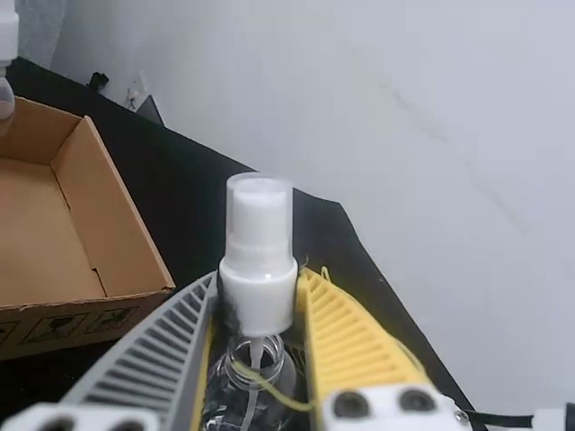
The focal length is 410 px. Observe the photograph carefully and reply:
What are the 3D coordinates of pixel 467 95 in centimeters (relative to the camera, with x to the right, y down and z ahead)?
(32.0, -19.6, 68.9)

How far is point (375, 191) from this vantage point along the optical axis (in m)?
0.776

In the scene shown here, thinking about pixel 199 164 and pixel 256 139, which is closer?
pixel 199 164

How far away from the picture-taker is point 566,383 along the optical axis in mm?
599

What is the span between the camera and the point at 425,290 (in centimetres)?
71.3

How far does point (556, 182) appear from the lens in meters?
0.620

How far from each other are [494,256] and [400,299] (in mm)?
173

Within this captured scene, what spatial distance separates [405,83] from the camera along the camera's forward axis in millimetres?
753

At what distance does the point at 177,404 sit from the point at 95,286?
21.2 cm

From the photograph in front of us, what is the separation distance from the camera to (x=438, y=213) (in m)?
0.707

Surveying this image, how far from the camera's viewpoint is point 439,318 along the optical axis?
697 millimetres

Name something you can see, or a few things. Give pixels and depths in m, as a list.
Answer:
- cardboard box (107, 224): 0.267 m

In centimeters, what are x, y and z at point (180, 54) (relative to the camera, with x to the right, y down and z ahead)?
(-28.4, -45.9, 119.1)

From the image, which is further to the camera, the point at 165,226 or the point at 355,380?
the point at 165,226

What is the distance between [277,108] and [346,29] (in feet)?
0.730

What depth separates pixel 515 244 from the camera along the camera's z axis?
2.112 ft

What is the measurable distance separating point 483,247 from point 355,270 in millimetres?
215

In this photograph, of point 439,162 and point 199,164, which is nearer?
point 199,164
